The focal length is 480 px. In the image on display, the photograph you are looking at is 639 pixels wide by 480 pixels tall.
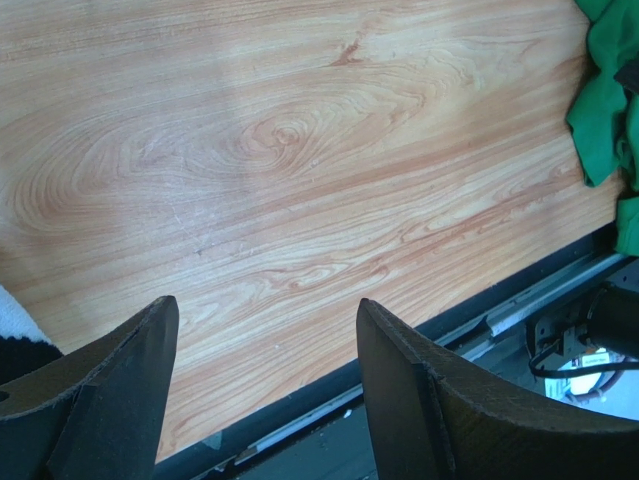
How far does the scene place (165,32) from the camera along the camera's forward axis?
0.758ft

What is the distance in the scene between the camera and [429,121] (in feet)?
1.131

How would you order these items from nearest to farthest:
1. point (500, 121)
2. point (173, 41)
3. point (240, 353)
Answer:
point (173, 41) → point (240, 353) → point (500, 121)

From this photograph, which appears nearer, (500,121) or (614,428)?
(614,428)

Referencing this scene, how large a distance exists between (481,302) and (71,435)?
41.1 cm

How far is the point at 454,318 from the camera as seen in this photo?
417 millimetres

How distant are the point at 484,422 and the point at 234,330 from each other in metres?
0.237

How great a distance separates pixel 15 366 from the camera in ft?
0.552

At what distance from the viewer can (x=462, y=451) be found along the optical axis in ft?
0.229

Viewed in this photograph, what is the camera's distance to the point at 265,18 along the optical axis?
0.855ft

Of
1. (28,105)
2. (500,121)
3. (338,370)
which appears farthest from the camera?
(500,121)

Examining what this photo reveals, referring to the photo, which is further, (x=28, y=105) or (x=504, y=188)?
(x=504, y=188)

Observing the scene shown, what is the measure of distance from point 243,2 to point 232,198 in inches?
4.10

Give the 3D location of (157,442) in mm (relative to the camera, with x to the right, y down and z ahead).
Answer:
(-42, 52, 118)

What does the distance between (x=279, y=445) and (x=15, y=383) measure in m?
0.283

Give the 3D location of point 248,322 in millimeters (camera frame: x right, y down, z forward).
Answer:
(-45, 51, 291)

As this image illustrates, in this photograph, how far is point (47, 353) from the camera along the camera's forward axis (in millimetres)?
181

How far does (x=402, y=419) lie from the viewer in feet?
0.327

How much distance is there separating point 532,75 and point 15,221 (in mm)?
382

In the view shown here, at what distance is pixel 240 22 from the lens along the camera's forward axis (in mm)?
253

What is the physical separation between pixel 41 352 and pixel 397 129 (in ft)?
0.824

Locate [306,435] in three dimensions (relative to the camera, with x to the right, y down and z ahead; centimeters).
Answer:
(-1.0, 13.9, 33.8)
